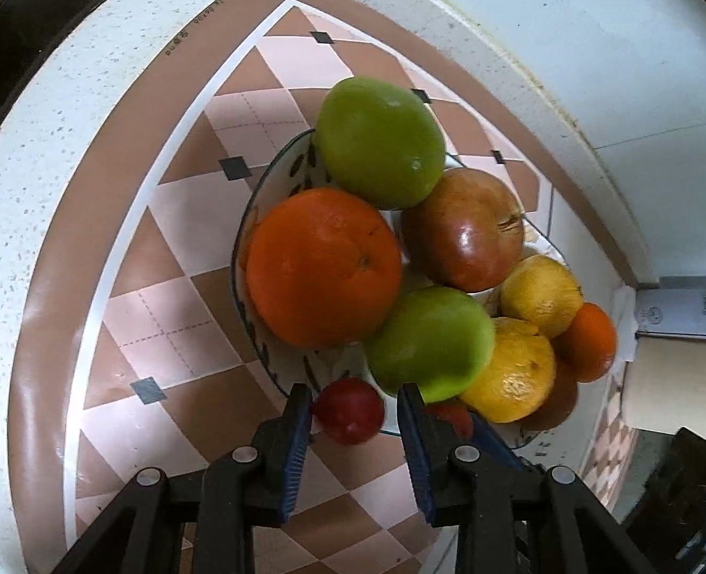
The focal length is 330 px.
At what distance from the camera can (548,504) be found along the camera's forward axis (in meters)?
0.05

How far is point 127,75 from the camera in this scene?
0.12 meters

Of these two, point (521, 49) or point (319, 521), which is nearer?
point (319, 521)

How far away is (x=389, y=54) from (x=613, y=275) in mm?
392

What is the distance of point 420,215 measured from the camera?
0.14 metres

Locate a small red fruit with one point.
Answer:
[349,411]

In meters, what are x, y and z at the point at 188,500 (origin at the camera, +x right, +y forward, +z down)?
(-0.040, 0.058, 0.050)

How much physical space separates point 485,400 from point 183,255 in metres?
0.17

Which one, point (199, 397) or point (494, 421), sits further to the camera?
point (494, 421)

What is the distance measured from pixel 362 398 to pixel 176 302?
0.10 metres

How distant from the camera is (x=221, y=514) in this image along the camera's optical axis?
0.166 ft

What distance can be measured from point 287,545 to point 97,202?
0.22 m

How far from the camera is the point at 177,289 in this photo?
0.456 feet

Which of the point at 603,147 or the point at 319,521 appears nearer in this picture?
the point at 319,521

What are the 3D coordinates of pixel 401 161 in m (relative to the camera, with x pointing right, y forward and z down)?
(0.018, 0.115, -0.047)

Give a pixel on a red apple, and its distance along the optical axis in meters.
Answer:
(464, 230), 0.135 meters

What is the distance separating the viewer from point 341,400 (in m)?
0.12

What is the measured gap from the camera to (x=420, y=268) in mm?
161

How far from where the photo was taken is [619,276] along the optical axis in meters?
0.35

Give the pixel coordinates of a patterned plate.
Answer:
[249, 211]
